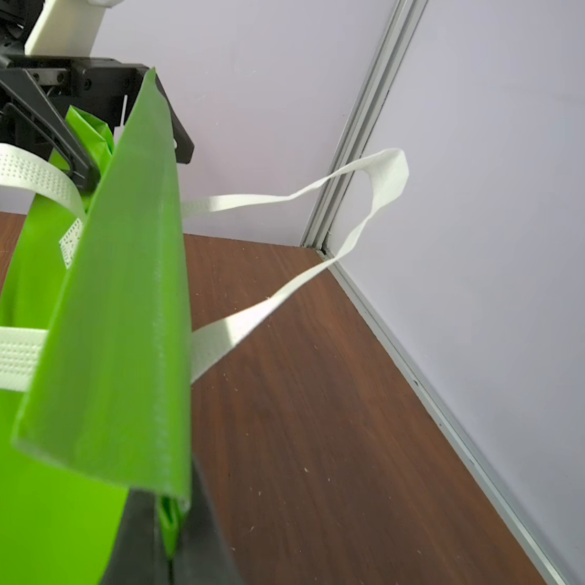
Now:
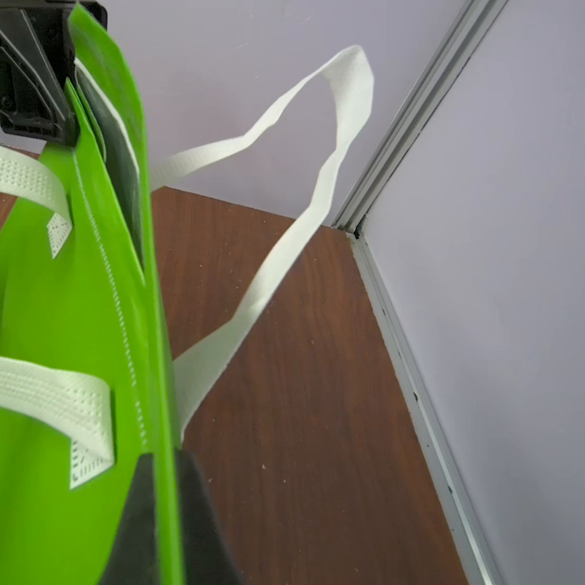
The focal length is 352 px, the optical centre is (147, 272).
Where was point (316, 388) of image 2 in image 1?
[331, 388]
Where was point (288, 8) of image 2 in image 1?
[236, 65]
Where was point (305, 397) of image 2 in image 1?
[324, 398]
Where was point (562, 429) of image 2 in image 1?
[554, 372]
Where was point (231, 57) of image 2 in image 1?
[192, 109]
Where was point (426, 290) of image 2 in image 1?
[401, 283]
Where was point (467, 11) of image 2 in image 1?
[377, 56]
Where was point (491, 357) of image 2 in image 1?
[475, 326]
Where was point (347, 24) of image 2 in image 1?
[285, 73]
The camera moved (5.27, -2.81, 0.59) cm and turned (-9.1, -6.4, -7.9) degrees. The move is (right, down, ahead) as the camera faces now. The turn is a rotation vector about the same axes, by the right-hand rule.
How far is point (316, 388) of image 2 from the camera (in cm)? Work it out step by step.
In image 1: (331, 388)
Lens distortion: small, but non-square pixels can throw off triangulation
Estimated depth: about 38.7 cm
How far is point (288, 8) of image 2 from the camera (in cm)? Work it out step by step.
In image 1: (236, 65)
Lens distortion: small, but non-square pixels can throw off triangulation
Estimated depth: about 46.5 cm
